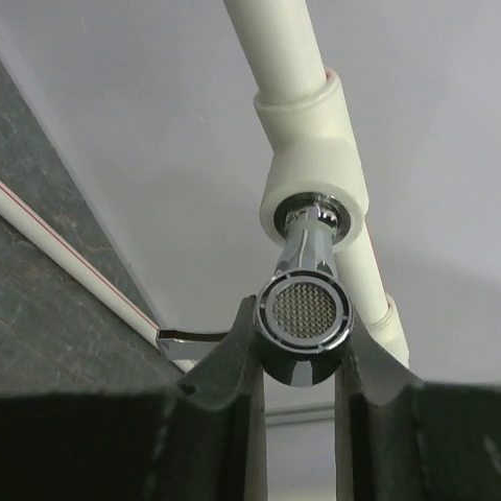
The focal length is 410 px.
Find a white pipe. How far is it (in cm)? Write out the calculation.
Location: (275, 30)
Endpoints: (246, 56), (312, 30)
Apparent size = sqrt((312 - 246)^2 + (56 - 30)^2) = 71 px
Actual size ≈ 2.3 cm
Distance from the camera = focal length * actual size / apparent size = 410 * 2.3 / 71 = 13.3 cm
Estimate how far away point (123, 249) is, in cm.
62.4
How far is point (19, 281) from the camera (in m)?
0.443
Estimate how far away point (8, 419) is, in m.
0.032
